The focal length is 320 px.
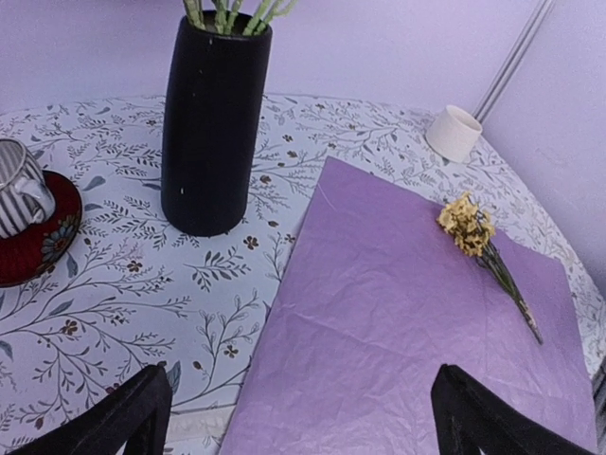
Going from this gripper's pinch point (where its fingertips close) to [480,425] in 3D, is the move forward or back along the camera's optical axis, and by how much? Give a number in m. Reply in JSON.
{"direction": "back", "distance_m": 0.032}

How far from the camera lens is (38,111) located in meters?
0.386

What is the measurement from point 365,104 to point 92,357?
0.652m

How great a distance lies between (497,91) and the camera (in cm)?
73.8

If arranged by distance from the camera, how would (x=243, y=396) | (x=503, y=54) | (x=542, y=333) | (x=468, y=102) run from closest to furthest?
(x=243, y=396) → (x=542, y=333) → (x=503, y=54) → (x=468, y=102)

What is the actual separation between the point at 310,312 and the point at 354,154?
0.295 metres

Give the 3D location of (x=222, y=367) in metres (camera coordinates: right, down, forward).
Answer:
(-0.068, 0.124, 0.255)

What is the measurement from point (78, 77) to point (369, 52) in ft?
1.740

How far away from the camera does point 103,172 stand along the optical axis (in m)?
0.352

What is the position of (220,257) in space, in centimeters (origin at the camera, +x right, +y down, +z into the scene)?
(-8.3, 3.5, 32.7)

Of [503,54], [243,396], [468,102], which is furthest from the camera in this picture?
[468,102]

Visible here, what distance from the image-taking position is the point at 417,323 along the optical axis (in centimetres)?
33.7

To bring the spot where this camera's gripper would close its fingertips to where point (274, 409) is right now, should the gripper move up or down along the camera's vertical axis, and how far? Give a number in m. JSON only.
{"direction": "down", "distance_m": 0.104}

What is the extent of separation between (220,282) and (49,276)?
17.9cm

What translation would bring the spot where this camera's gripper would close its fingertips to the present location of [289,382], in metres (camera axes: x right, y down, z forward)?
(-0.010, 0.088, 0.168)

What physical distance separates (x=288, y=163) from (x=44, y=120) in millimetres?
398

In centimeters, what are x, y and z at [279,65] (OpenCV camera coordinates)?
(-3.7, -28.3, 53.3)

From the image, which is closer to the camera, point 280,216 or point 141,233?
point 141,233

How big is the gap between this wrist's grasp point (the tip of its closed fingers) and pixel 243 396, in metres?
0.182

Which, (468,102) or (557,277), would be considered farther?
(468,102)

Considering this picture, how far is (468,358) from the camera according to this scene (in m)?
0.321

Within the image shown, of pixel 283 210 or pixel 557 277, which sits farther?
pixel 557 277

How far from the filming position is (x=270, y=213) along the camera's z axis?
384 millimetres

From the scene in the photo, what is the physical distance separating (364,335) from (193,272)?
183mm

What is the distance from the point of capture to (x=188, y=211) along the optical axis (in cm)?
30.2

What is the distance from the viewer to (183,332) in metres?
0.265

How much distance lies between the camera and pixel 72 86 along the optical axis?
400 millimetres
